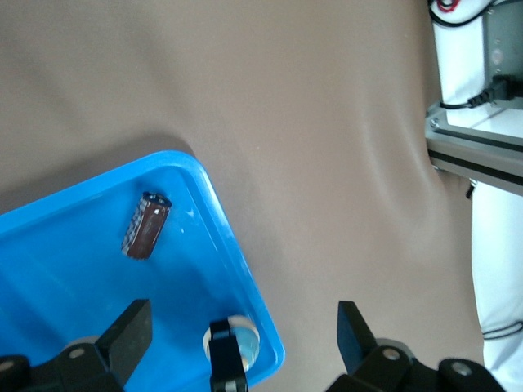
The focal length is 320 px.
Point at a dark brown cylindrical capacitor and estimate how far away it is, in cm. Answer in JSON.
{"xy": [151, 212], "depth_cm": 29.0}
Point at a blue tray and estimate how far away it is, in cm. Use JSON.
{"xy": [68, 279], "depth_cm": 31.5}
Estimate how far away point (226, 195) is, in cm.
33.9
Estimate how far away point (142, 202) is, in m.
0.292
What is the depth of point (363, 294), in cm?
46.2
